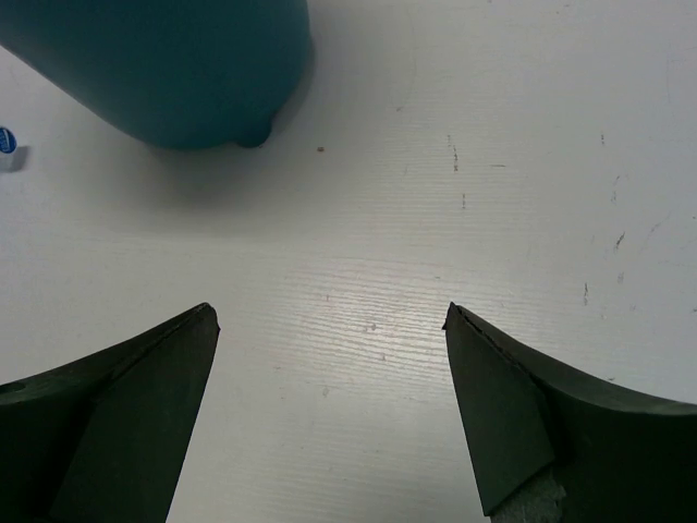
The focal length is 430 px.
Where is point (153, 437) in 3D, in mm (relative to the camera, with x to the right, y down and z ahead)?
(-47, 41, 102)

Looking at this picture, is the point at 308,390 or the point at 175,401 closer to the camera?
the point at 175,401

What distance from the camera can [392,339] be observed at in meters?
0.299

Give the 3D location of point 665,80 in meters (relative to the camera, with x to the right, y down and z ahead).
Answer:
(0.235, -0.139, 0.313)

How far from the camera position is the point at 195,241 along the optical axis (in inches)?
14.18

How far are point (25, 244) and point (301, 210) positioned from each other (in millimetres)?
275

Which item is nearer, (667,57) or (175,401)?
(175,401)

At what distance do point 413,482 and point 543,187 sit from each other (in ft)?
0.728

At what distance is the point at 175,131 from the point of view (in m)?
0.330

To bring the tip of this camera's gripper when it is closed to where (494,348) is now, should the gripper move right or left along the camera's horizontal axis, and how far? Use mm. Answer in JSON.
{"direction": "right", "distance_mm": 42}

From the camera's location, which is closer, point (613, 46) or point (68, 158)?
point (613, 46)

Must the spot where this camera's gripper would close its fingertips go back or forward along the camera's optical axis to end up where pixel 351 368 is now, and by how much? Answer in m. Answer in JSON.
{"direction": "forward", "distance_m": 0.150}

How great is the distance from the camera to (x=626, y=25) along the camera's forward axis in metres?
0.334

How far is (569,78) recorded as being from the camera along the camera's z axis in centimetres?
33.1

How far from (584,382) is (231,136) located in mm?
334

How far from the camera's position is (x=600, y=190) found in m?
0.299

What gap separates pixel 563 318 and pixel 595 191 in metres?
0.096

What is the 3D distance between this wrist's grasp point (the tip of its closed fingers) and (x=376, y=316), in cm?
16.0

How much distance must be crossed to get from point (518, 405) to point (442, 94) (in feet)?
1.045

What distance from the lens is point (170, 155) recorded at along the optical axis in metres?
0.395

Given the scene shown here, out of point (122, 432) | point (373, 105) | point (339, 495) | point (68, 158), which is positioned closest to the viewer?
point (122, 432)

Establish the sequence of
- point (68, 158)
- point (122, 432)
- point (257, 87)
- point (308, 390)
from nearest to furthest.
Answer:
point (122, 432) < point (308, 390) < point (257, 87) < point (68, 158)

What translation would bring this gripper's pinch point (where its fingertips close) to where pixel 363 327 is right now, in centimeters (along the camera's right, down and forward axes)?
(1.7, 2.6, 15.7)

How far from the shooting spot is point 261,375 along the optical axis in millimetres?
311

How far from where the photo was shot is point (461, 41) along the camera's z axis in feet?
1.194

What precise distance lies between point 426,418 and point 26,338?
34.5 centimetres

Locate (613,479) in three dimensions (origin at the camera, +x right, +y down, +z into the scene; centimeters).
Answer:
(3.7, 3.0, 5.9)
